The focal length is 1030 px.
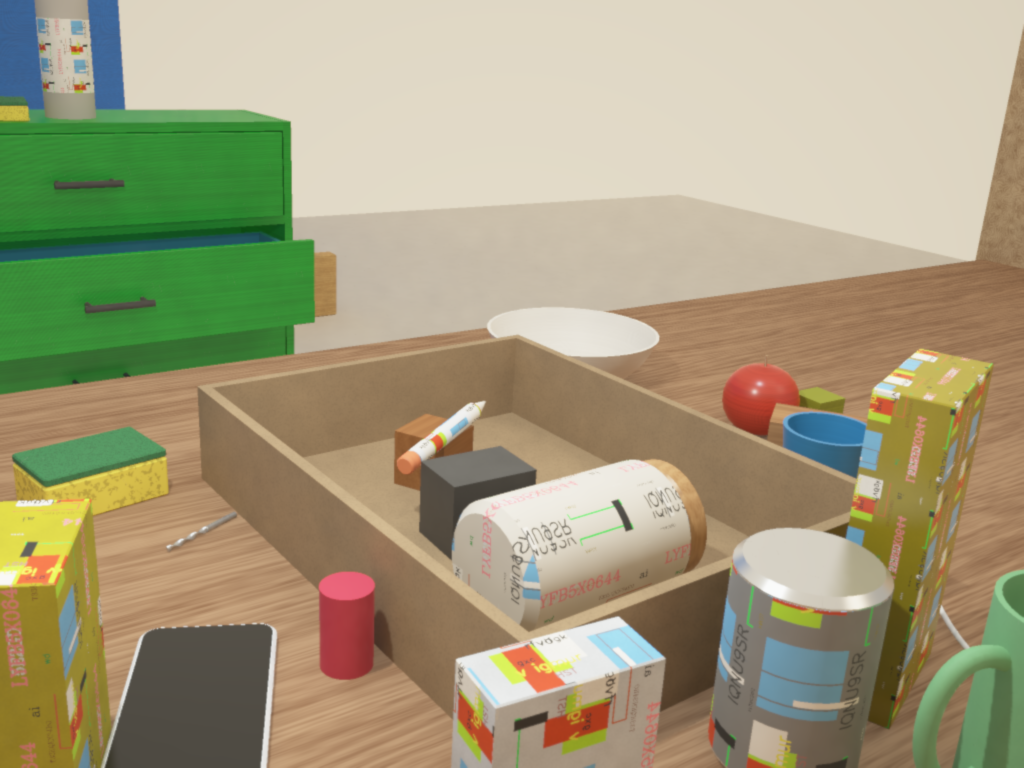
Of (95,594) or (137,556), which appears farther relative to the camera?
(137,556)

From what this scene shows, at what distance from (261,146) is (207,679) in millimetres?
1368

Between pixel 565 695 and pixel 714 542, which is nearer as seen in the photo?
pixel 565 695

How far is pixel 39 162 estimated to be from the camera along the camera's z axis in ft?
5.144

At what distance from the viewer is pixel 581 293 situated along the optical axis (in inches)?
163.79

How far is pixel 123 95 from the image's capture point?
534.9 cm

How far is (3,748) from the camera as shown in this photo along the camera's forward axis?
0.421 meters

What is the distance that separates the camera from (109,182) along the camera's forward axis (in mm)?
1602

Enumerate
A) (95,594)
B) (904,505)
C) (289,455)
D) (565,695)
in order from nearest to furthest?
(565,695) < (95,594) < (904,505) < (289,455)

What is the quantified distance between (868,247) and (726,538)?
16.689ft

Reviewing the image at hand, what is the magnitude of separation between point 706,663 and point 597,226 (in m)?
5.144

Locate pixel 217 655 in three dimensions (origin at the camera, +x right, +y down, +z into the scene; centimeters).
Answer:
(-16.0, 14.8, 56.3)

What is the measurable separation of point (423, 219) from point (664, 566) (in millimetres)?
5020

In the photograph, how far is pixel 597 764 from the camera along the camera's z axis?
435 mm

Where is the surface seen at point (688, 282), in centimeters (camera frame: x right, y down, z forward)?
(76.1, -43.7, 445.0)

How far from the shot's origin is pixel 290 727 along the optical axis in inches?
20.55

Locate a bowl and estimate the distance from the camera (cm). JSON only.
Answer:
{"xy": [583, 336], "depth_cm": 111.8}

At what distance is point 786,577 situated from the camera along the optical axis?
471 mm
